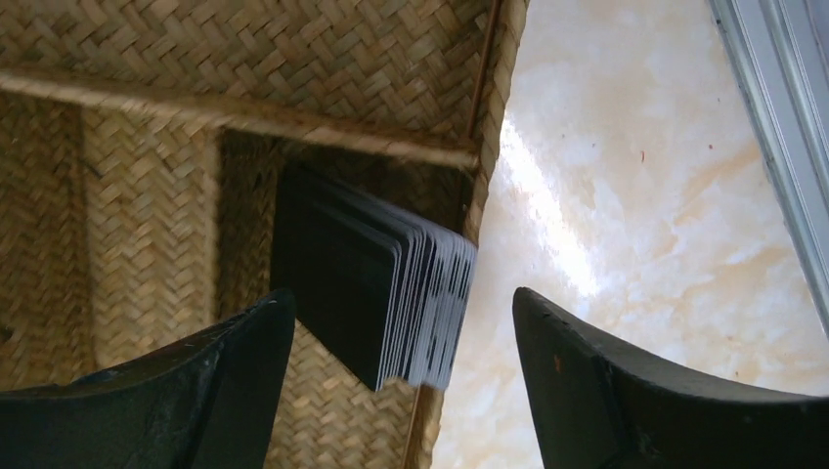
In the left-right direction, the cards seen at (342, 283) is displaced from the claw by 2.1 cm to the left.
